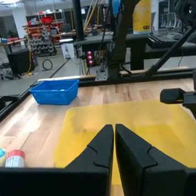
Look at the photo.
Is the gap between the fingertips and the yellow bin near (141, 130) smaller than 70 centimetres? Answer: Yes
